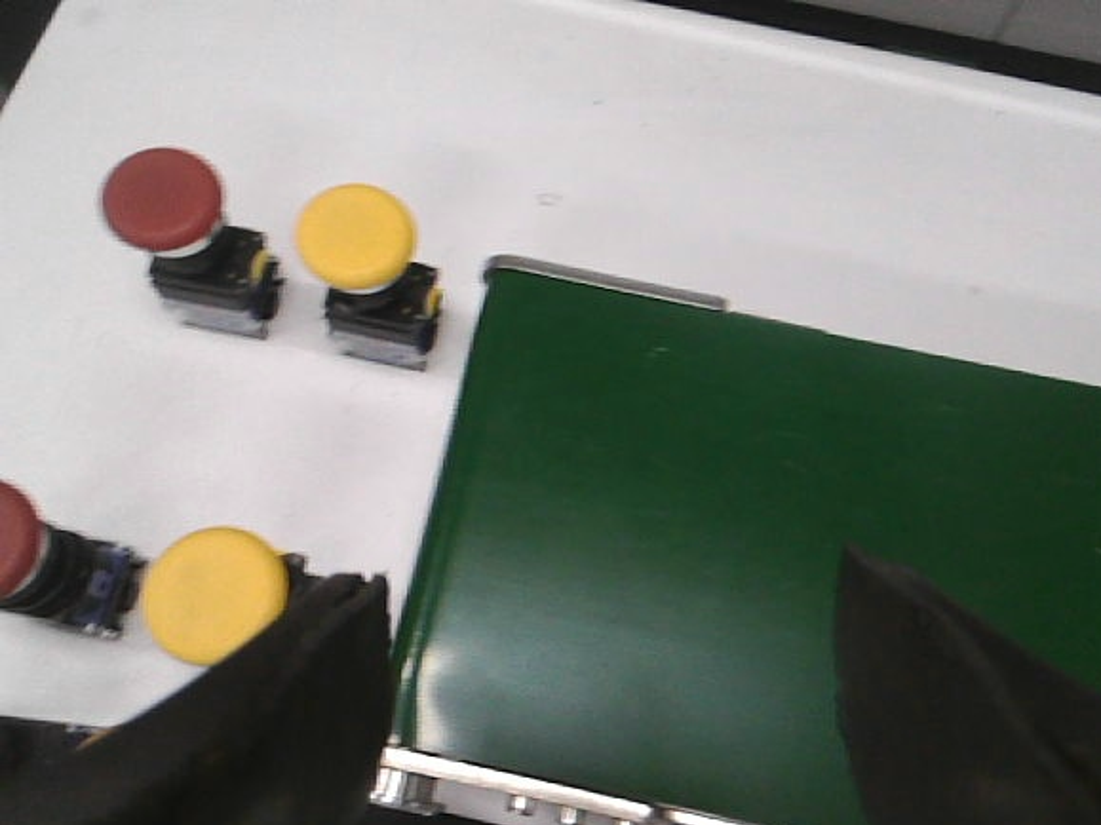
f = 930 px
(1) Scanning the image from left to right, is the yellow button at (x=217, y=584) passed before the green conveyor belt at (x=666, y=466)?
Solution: yes
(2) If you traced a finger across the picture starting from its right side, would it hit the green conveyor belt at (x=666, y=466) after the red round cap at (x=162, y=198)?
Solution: no
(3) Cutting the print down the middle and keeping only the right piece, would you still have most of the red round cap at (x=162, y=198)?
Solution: no
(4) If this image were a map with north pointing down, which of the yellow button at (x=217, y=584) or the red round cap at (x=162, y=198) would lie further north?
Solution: the yellow button
